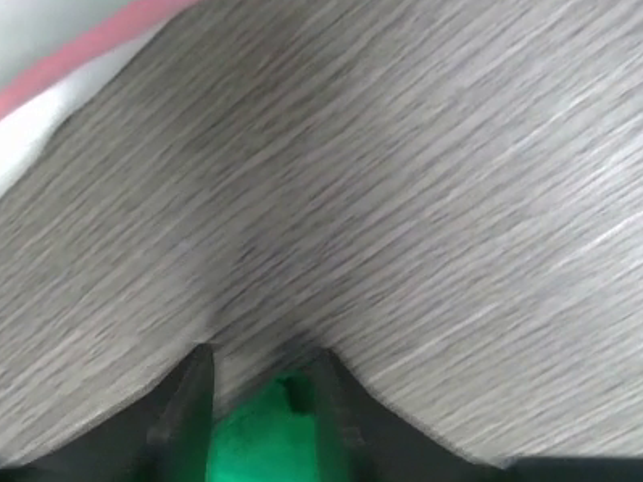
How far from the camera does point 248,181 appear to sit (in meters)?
0.141

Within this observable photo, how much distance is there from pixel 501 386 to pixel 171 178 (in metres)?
0.090

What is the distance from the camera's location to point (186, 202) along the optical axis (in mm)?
143

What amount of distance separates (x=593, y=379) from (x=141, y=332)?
0.352ft

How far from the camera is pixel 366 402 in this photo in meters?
0.105

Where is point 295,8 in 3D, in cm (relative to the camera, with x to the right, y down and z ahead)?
(-0.5, -4.7, 13.1)

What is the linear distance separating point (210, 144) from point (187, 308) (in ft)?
0.131

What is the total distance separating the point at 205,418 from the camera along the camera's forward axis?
0.384ft

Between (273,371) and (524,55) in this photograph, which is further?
(273,371)

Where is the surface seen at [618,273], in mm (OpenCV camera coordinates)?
(63, 7, 139)

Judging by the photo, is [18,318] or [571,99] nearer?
[571,99]

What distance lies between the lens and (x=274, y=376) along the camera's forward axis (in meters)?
0.153

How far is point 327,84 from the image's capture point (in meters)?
0.134

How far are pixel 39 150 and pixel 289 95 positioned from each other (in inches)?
2.13

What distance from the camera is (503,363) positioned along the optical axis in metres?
0.146

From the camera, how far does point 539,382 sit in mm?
147

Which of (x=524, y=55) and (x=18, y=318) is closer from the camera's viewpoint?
(x=524, y=55)

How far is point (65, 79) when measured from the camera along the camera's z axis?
0.116 m

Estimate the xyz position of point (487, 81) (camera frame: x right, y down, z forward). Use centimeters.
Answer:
(3.3, -3.2, 13.1)

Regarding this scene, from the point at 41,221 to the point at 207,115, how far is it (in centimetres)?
4.9

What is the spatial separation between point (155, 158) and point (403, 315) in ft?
0.218
